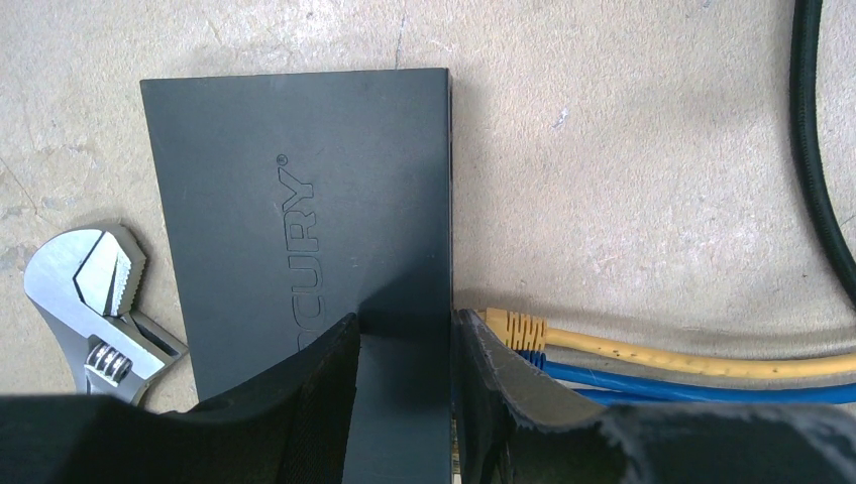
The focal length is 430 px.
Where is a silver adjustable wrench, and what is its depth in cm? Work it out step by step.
Pixel: (84, 267)
Opposite edges: (63, 232), (146, 390)
Span in the image = √((146 - 63)² + (390 - 232)²) = 178 px
True span ≈ 7.2 cm
Depth = focal length · true span / span in the image = 430 · 7.2 / 178 = 17.4 cm
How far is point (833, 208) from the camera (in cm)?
14.6
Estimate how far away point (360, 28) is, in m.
0.148
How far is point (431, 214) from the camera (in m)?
0.136
